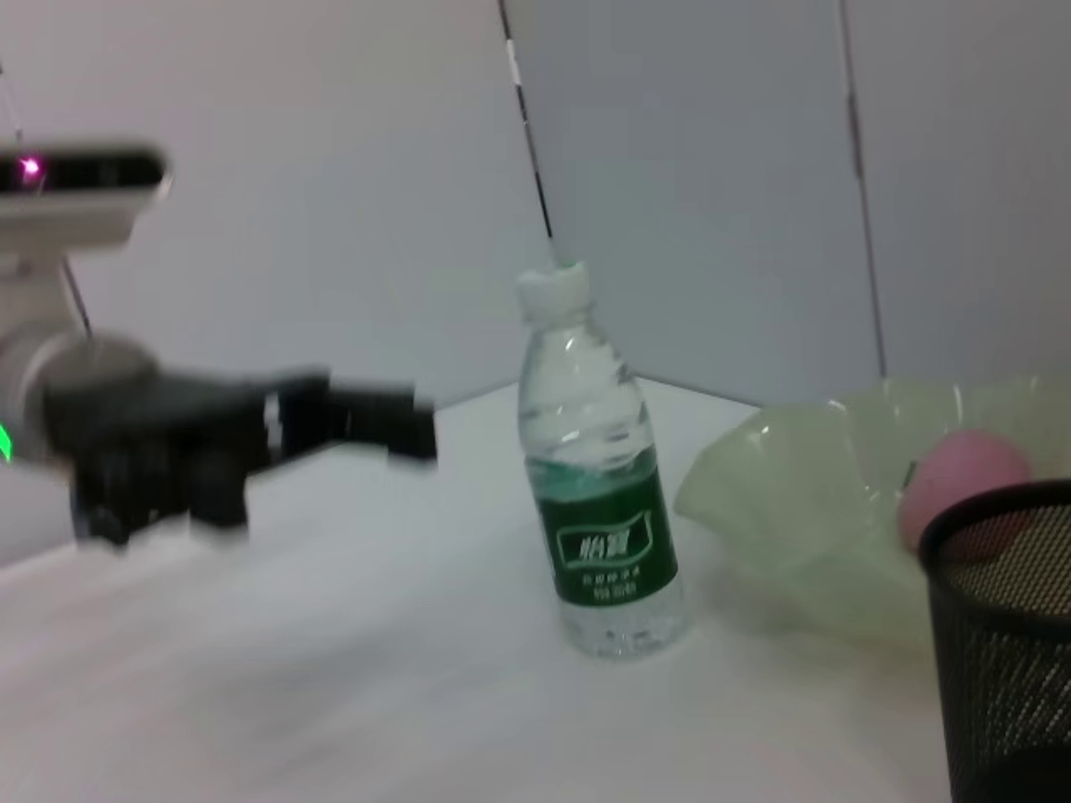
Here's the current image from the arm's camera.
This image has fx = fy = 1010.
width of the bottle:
57 mm.
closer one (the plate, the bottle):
The bottle.
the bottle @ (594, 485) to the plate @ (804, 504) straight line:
161 mm.
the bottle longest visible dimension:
181 mm.
